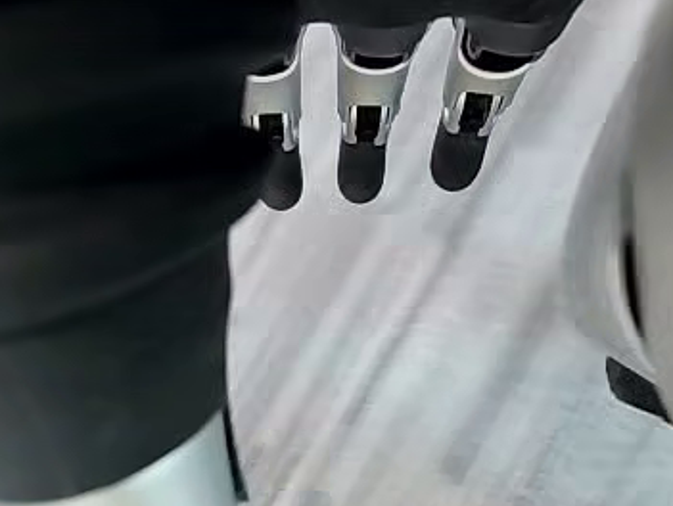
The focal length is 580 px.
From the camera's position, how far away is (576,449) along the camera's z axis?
54.1 cm

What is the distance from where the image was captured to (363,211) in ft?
2.242

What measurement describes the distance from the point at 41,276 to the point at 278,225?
68.1 centimetres

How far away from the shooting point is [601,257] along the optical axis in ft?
0.498

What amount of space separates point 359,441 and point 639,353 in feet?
1.668

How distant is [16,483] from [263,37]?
59 millimetres

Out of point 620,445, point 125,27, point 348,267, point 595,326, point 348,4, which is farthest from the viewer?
point 348,267

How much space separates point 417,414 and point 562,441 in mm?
140

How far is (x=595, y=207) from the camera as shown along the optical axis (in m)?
0.150

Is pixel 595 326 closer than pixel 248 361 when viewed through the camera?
Yes

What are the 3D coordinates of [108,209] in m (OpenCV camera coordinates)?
(-0.021, -0.004, 0.053)

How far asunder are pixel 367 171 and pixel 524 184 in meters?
0.458

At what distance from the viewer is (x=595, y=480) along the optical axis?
20.89 inches

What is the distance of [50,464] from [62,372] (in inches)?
0.54

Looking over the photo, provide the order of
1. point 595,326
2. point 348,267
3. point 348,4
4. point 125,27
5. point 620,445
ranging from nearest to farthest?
point 125,27 < point 348,4 < point 595,326 < point 620,445 < point 348,267

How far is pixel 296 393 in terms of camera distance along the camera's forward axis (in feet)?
2.210

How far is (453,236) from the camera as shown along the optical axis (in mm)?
630

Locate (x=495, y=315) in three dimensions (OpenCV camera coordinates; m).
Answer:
(0.161, 0.063, 0.594)

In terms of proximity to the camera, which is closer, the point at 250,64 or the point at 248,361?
the point at 250,64

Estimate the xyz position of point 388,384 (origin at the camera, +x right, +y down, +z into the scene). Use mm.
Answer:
(55, 141, 627)

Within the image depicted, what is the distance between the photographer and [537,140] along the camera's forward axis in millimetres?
610

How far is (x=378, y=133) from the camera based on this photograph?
177 millimetres
